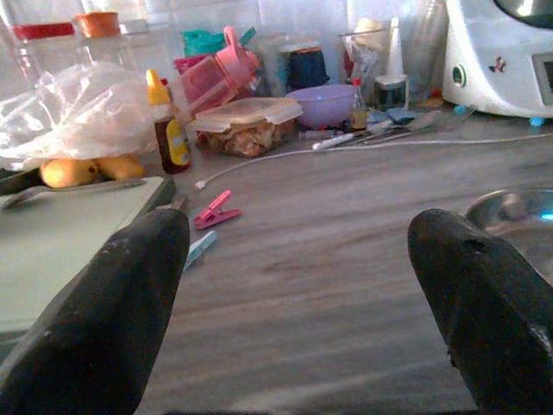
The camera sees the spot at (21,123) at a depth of 18.5 inches.
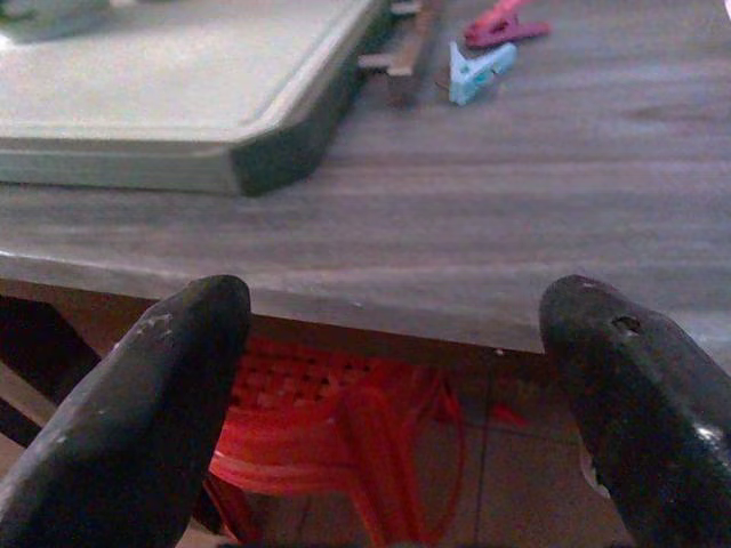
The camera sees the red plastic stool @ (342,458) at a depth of 16.6 inches.
